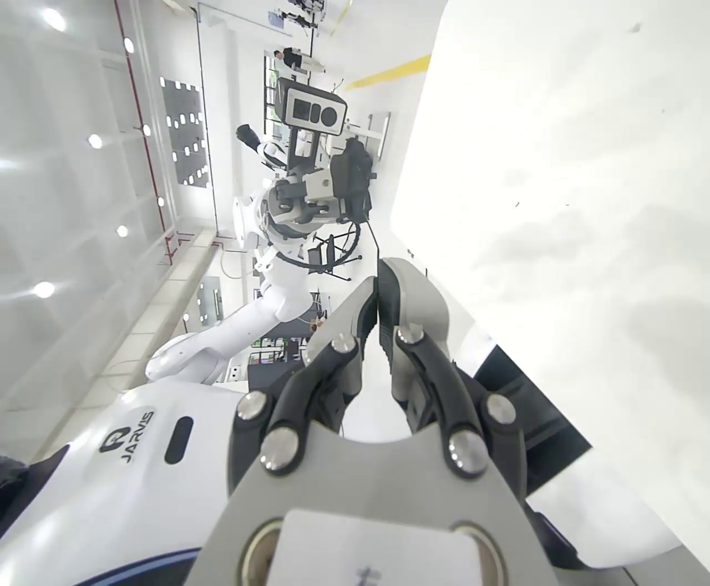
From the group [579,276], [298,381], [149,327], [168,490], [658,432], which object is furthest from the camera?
[149,327]

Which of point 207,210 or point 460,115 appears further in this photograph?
point 207,210

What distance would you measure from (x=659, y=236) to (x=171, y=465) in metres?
0.659

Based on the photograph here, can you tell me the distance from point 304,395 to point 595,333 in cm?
35.3

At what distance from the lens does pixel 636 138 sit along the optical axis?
262 mm

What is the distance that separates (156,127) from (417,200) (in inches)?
361.44

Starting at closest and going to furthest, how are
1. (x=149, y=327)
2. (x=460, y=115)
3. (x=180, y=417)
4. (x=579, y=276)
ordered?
(x=579, y=276) → (x=180, y=417) → (x=460, y=115) → (x=149, y=327)

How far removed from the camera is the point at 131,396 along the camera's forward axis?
0.424 metres

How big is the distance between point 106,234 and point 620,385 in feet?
25.536

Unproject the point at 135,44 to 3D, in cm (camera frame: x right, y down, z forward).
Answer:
(-583.1, -555.3, 593.3)

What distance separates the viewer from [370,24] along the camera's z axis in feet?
11.264

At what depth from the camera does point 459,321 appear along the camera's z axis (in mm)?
1477

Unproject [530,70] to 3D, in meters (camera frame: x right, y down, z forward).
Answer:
(0.238, -0.315, 0.383)

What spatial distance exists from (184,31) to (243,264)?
6.002 m

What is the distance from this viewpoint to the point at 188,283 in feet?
21.356

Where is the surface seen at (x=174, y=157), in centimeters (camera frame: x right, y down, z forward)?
(-569.4, -328.7, 697.9)

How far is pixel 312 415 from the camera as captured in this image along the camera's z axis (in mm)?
65

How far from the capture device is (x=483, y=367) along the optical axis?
83.3 cm

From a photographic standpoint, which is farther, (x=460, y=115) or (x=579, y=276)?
(x=460, y=115)

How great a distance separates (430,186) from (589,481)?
76.1 cm

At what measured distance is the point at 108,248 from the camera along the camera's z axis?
5.235 m

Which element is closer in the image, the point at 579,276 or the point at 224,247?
the point at 579,276

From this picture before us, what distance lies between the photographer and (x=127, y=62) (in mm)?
5887
